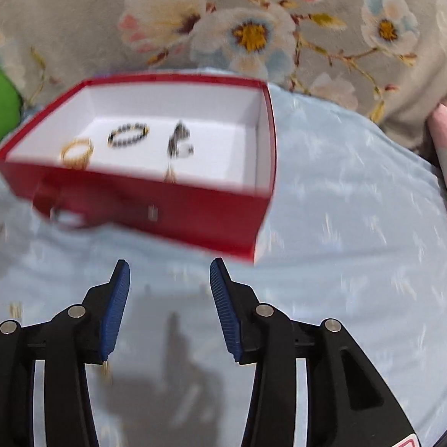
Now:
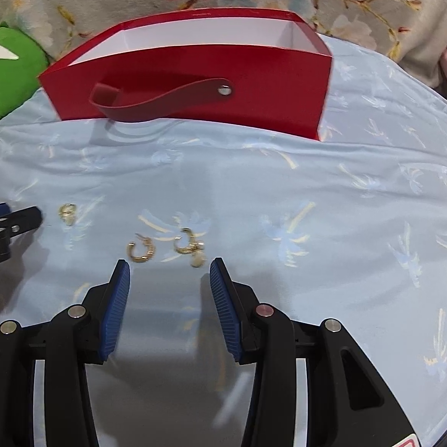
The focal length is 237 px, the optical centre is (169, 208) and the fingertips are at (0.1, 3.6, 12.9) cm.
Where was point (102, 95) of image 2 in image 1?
[43, 201]
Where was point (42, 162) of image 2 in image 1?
out of view
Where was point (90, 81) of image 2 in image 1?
[33, 177]
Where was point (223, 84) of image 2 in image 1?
[152, 209]
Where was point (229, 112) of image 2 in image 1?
[162, 228]
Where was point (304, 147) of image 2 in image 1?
[236, 271]
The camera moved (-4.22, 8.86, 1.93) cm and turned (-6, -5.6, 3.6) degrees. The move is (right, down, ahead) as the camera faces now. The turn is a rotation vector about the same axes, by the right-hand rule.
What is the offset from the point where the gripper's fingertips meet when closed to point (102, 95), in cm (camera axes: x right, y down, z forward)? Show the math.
In image 1: (43, 201)
Lens distortion: too large to triangulate
Depth ≈ 21.5 cm
Right of the camera ≈ -6.8 cm
Down from the camera ≈ -11.5 cm
Offset = (right, down, depth) − fingertips = (-6.8, -11.5, 21.5) − (0.1, 3.6, 12.9) = (-6.9, -15.1, 8.6) cm
Between the fingers? no
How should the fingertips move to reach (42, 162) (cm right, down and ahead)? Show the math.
In image 1: out of view, so can't triangulate
Depth ≈ 25.6 cm
Right of the camera ≈ -15.5 cm
Down from the camera ≈ -5.6 cm
Offset = (right, down, depth) − fingertips = (-15.5, -5.6, 25.6) − (0.1, 3.6, 12.9) = (-15.6, -9.2, 12.7) cm
Between the fingers? no
